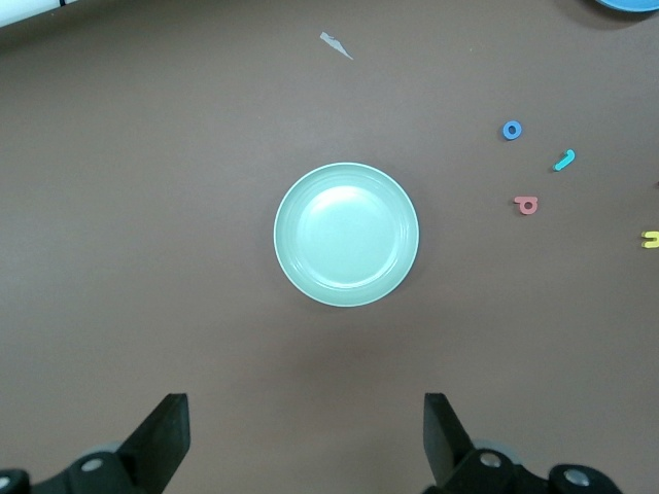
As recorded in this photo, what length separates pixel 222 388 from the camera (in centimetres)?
59.5

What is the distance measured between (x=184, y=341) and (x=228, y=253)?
5.80 inches

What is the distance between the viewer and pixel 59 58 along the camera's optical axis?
0.55 m

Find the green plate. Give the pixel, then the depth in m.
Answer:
(346, 234), 0.562 m

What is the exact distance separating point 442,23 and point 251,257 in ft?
1.37

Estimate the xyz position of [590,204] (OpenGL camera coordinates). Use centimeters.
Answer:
(36.5, 6.7, -56.0)

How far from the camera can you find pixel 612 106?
546 mm

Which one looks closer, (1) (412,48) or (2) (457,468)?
(2) (457,468)

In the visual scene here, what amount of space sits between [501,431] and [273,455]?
0.35 m

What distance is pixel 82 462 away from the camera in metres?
0.10

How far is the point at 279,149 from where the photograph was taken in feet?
1.83

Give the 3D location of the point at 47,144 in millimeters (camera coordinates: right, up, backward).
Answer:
(-405, 152, -563)

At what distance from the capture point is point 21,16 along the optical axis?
0.54 metres

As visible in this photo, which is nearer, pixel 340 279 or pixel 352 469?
pixel 340 279

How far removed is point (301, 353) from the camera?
587mm

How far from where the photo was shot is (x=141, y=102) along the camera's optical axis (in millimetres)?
555

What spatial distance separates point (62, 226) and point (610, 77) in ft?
2.62
